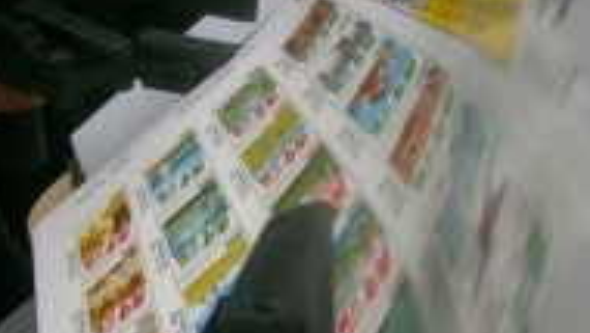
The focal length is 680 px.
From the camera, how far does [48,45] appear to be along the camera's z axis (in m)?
0.269

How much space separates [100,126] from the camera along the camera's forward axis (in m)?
0.470

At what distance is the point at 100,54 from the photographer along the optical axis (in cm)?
26.9

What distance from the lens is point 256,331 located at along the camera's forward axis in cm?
7.3

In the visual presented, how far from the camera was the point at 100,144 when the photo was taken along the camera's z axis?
1.477 feet

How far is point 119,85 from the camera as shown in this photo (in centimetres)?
28.5

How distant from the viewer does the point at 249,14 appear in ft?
1.119

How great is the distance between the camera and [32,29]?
26.8 cm
